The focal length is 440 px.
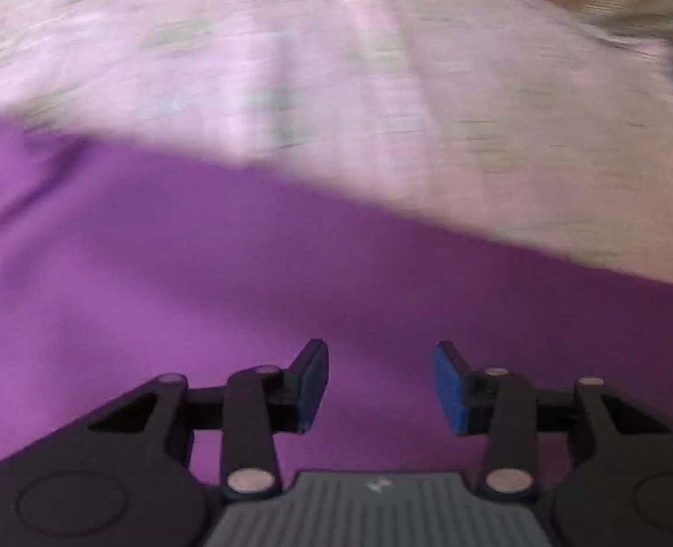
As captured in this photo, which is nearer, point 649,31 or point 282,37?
point 282,37

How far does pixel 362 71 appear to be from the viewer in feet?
0.92

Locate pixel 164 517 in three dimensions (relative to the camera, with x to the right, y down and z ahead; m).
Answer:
(-0.025, 0.035, 0.052)

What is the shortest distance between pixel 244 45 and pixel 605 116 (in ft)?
1.13

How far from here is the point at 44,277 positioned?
0.17 m

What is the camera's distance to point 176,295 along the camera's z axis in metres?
0.18

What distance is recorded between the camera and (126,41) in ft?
0.80

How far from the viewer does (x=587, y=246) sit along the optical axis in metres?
0.26

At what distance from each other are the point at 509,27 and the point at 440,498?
46.1cm

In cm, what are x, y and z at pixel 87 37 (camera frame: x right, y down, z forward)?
(-18.3, -16.3, 23.8)

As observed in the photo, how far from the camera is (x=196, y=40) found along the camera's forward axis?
257 millimetres

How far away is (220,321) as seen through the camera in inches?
7.30

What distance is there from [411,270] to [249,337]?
90 mm

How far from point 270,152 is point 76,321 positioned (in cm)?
13.5

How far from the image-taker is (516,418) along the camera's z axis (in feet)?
0.25

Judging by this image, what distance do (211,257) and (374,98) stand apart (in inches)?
6.11

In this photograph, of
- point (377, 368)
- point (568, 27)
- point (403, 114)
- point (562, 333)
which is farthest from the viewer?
point (568, 27)

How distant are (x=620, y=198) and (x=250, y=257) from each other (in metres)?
0.30

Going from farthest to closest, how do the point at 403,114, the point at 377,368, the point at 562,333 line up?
1. the point at 403,114
2. the point at 562,333
3. the point at 377,368

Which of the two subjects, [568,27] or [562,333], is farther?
[568,27]

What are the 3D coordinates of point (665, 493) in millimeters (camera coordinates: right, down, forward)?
(49, 35, 46)

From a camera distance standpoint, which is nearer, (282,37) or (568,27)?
(282,37)

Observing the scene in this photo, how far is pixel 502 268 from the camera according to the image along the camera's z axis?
237 mm
